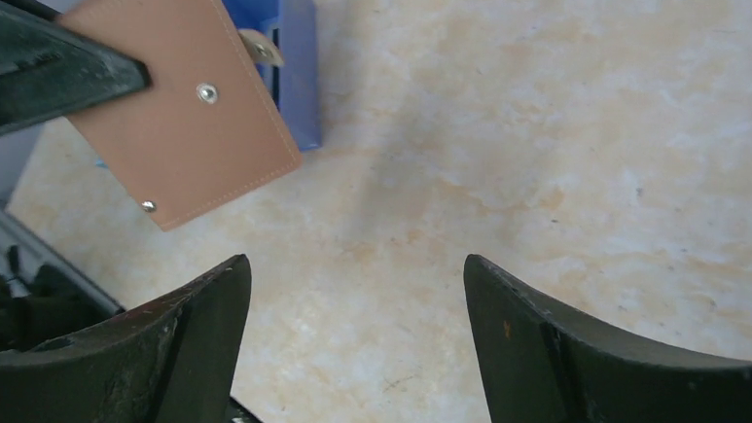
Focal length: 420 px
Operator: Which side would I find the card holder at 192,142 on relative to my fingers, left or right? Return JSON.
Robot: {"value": "left"}
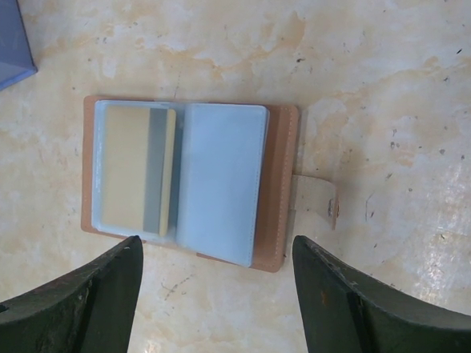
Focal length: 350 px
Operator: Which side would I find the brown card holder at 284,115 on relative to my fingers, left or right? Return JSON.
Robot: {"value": "right"}
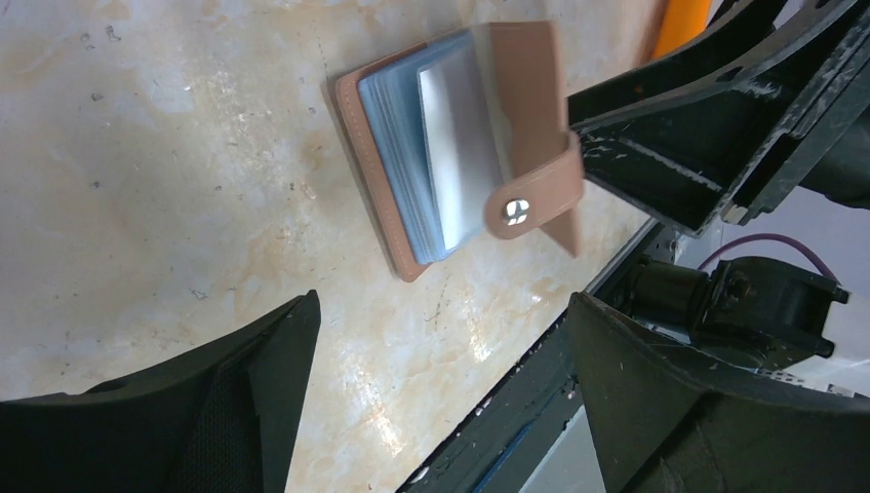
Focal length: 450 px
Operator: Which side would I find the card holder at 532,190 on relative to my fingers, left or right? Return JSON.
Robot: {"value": "right"}
